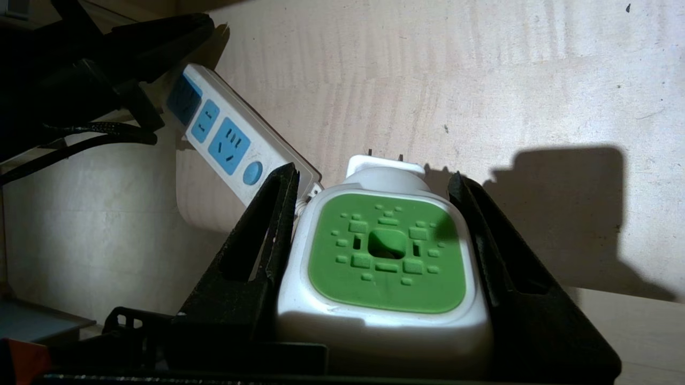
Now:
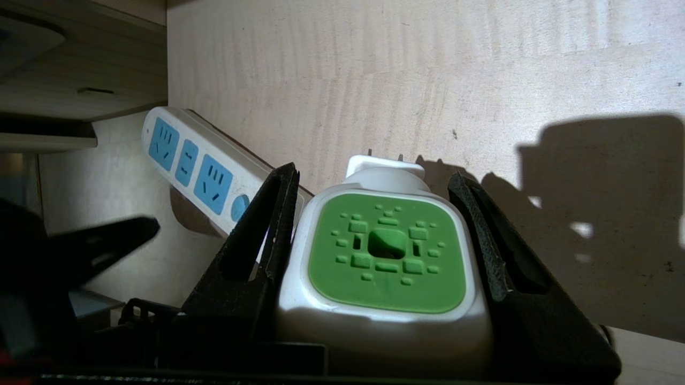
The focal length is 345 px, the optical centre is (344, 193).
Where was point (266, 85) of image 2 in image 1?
[275, 89]
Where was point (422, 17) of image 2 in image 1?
[417, 32]
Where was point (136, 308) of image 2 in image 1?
[121, 316]
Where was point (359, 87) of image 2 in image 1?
[362, 90]
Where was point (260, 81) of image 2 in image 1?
[269, 85]
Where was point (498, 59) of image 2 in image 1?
[481, 67]
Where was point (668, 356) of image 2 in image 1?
[618, 300]
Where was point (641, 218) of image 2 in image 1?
[596, 192]
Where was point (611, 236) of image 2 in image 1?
[574, 207]
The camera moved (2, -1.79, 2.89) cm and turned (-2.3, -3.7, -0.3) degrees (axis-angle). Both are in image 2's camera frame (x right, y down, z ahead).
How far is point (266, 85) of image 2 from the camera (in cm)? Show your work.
In image 1: (275, 89)
Lens distortion: small
Corrected for the turn = (275, 89) rotated by (2.3, 3.7, 0.3) degrees = (298, 75)
Disparity in x = 298 − 266 = 32 px
Pixels from centre = 298 − 344 = -46 px
Depth = (focal length × move right − pixels from centre × move ahead) / disparity = (345 × 2 − (-46) × 2.89) / 32 = (690 − (-132.94)) / 32 = 822.94 / 32 = 25.7 cm
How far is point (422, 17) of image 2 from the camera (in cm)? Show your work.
In image 1: (417, 32)
Lens distortion: small
Corrected for the turn = (417, 32) rotated by (2.3, 3.7, 0.3) degrees = (443, 12)
Disparity in x = 443 − 422 = 21 px
Pixels from centre = 443 − 344 = 99 px
Depth = (focal length × move right − pixels from centre × move ahead) / disparity = (345 × 2 − 99 × 2.89) / 21 = (690 − 286.11) / 21 = 403.89 / 21 = 19.2 cm
